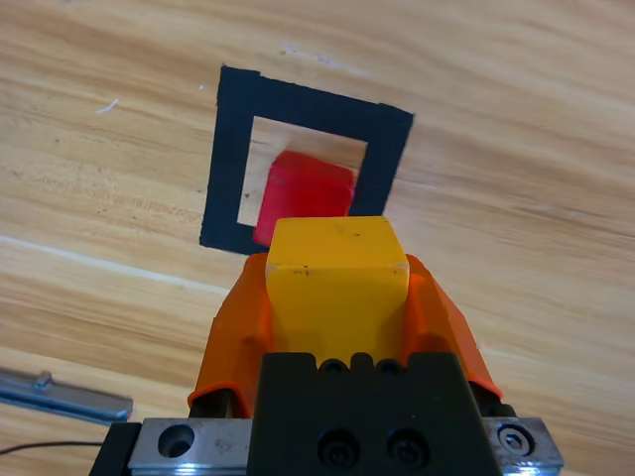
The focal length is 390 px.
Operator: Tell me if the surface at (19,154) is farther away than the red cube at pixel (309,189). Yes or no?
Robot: Yes.
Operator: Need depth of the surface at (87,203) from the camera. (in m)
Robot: 0.232 m.
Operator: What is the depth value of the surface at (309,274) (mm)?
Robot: 118 mm.
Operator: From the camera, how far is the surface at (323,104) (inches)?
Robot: 8.0 in.
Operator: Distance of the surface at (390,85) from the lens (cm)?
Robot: 19.7 cm.
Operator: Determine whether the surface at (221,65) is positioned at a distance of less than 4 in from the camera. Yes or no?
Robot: No.
